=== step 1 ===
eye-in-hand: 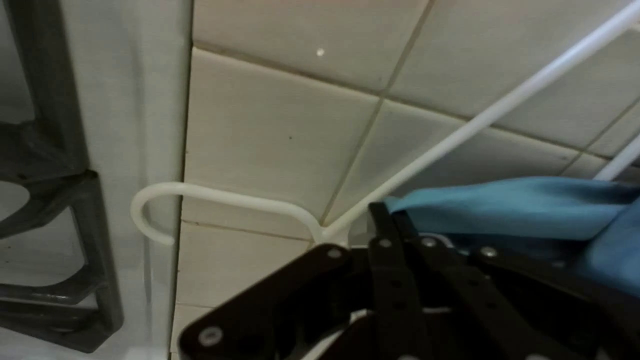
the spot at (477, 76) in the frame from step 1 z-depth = 15 cm
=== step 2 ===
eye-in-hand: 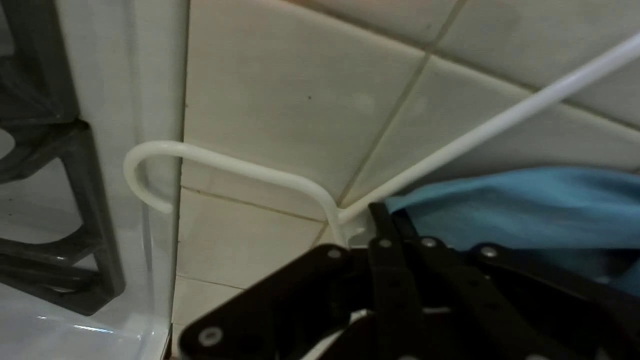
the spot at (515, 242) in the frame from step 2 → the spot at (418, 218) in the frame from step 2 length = 5 cm
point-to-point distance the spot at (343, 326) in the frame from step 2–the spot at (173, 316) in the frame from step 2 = 28 cm
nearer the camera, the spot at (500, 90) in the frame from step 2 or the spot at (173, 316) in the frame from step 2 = The spot at (500, 90) in the frame from step 2
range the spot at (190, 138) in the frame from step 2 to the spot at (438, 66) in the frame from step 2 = 11 cm
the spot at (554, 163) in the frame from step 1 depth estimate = 19 cm
